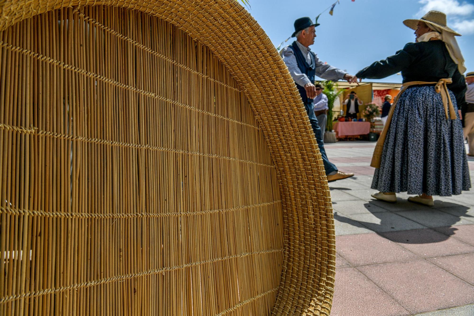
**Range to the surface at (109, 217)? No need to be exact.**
About 210cm from the camera.

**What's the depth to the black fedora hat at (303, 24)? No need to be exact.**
Roughly 465cm from the viewpoint.

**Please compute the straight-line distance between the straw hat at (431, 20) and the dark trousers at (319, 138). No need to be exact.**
Around 155cm.

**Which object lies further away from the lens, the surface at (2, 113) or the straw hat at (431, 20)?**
The straw hat at (431, 20) is farther.

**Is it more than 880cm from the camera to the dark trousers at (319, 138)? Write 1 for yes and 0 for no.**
0

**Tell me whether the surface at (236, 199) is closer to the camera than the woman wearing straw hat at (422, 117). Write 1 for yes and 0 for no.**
1

